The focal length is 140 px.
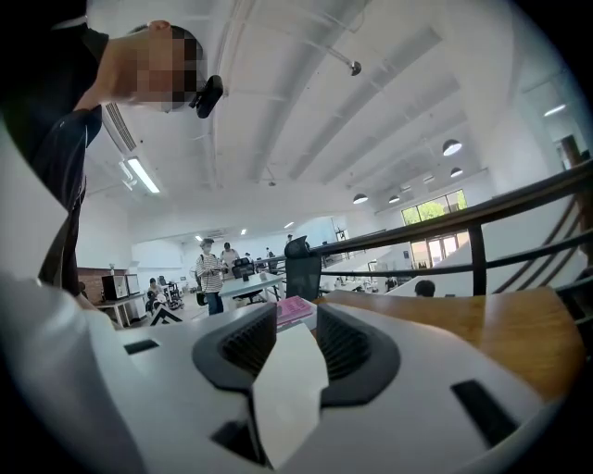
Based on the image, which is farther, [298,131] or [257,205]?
[257,205]

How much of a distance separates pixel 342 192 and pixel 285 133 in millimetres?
3863

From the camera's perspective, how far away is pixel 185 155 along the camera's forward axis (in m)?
2.284

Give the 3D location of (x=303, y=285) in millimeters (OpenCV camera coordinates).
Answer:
(58, 409, 1063)

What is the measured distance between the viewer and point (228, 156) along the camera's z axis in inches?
114.82

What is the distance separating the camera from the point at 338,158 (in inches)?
163.56

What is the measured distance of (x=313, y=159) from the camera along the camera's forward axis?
3831 mm

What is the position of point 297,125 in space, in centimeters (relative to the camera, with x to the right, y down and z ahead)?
(4.0, -245.4, 267.9)

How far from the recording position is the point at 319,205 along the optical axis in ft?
17.266

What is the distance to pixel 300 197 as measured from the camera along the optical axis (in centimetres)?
498.4

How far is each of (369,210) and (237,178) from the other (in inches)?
224.48

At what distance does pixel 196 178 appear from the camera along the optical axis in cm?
308.6

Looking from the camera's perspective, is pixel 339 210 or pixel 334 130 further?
pixel 339 210

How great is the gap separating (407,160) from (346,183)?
2610 millimetres

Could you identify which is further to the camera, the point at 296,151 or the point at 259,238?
the point at 259,238

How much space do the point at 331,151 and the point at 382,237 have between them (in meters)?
3.988

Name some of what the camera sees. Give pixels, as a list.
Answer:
- white page (292, 390)

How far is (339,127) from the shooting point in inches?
109.97
